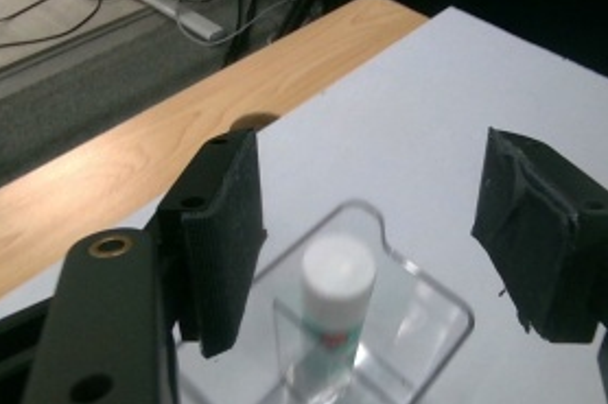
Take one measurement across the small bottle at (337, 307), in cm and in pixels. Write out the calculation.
Actual span ~ 2.2 cm
Endpoints: (302, 307), (366, 307)
Span in pixels = 366 - 302 = 64 px
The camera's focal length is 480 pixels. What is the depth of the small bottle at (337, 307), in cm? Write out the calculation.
Depth = focal length * actual span / span in pixels = 480 * 2.2 / 64 = 16.5 cm
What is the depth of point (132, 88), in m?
1.350
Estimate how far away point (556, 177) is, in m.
0.092
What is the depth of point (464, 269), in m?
0.281
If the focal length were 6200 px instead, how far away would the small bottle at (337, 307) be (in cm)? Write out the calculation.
Depth = focal length * actual span / span in pixels = 6200 * 2.2 / 64 = 213.1 cm
